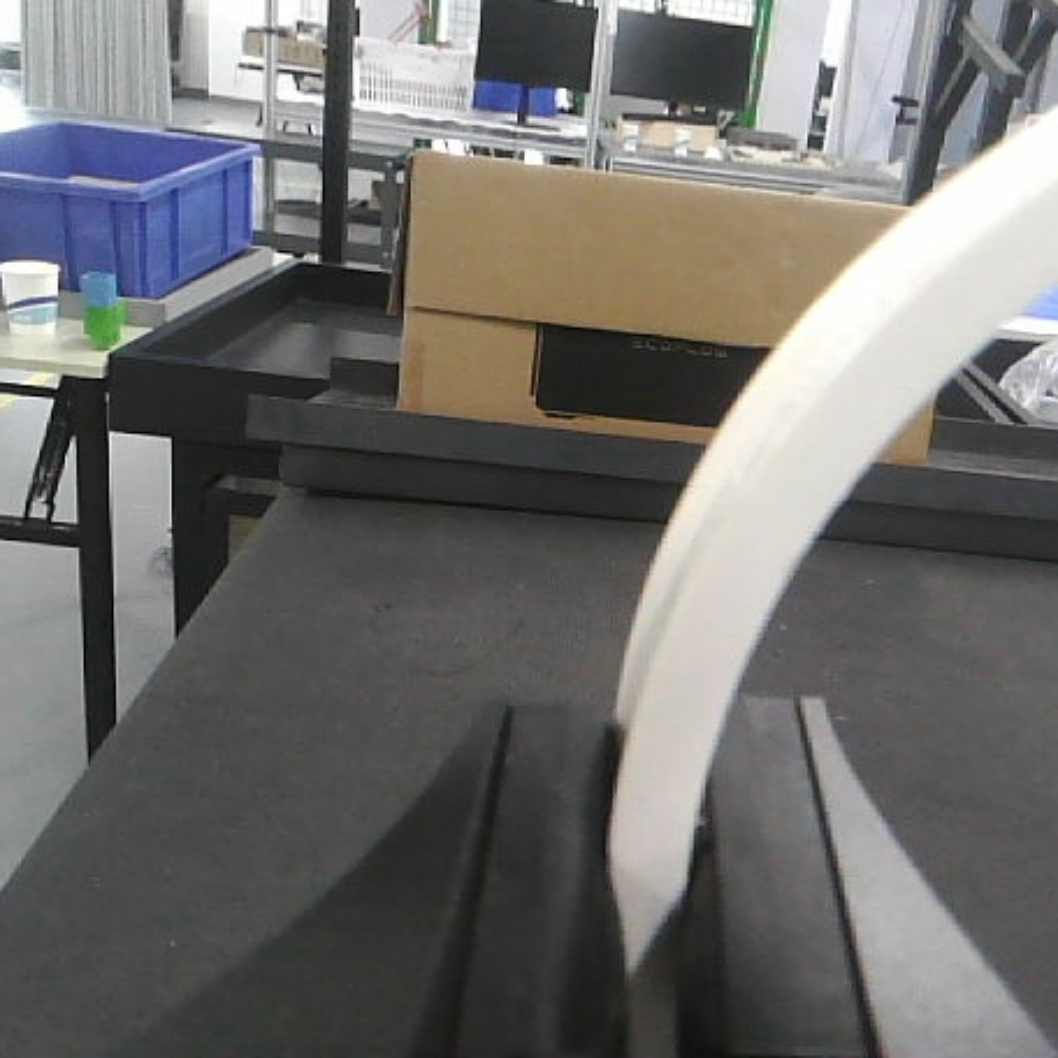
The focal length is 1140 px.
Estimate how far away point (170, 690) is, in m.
0.68
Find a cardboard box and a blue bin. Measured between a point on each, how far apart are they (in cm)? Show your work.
Cardboard box: at (576, 298), depth: about 93.5 cm
Blue bin: at (149, 209), depth: about 145.5 cm
Offset in the image plane: about 59.1 cm
Depth offset = 145.5 - 93.5 = 52.0 cm
Straight-line distance = sqrt(offset in the image plane^2 + depth offset^2) = sqrt(59.1^2 + 52.0^2) = 78.7 cm
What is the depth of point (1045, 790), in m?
0.69
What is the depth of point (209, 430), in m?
1.33
